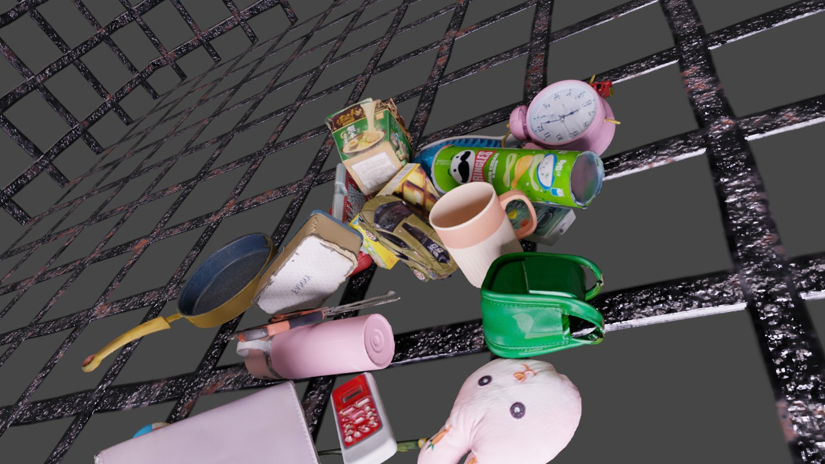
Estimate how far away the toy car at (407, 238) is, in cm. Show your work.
Opposite edges: (365, 202), (453, 273)
True span across the line of sight ≈ 15.0 cm
Apparent span = √((453 − 365)² + (273 − 202)²) = 113 px
Focal length ≈ 590 px
Distance = focal length × true span ÷ apparent span = 590 × 15.0 ÷ 113 = 78.3 cm
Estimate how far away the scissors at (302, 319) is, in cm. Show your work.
Opposite edges: (226, 339), (395, 292)
True span across the line of sight ≈ 22.1 cm
Apparent span = √((395 − 226)² + (339 − 292)²) = 175 px
Distance = focal length × true span ÷ apparent span = 590 × 22.1 ÷ 175 = 74.5 cm
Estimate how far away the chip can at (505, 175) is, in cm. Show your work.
Opposite edges: (431, 171), (603, 180)
True span across the line of sight ≈ 22.8 cm
Apparent span = √((603 − 431)² + (180 − 171)²) = 172 px
Distance = focal length × true span ÷ apparent span = 590 × 22.8 ÷ 172 = 78.2 cm
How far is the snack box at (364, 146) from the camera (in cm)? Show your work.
Opposite edges: (342, 109), (379, 190)
True span across the line of sight ≈ 14.0 cm
Apparent span = √((379 − 342)² + (190 − 109)²) = 89 px
Distance = focal length × true span ÷ apparent span = 590 × 14.0 ÷ 89 = 92.8 cm
